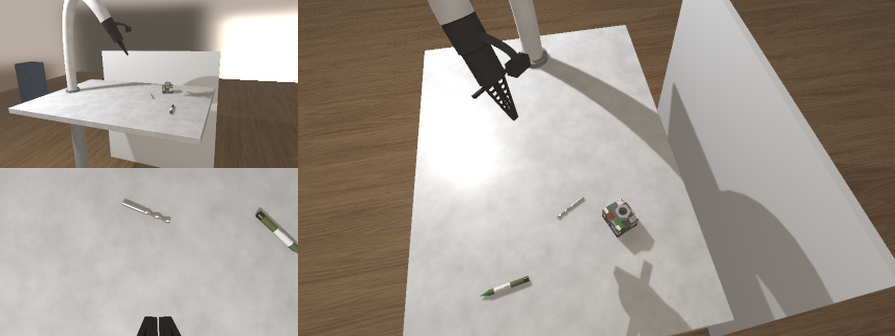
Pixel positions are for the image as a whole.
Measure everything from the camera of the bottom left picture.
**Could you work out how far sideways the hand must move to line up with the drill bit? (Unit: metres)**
Left 0.013m.

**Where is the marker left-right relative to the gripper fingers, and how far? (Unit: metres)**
Right 0.219m.

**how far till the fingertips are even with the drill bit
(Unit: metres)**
0.278m.

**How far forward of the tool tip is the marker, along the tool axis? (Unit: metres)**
0.293m.

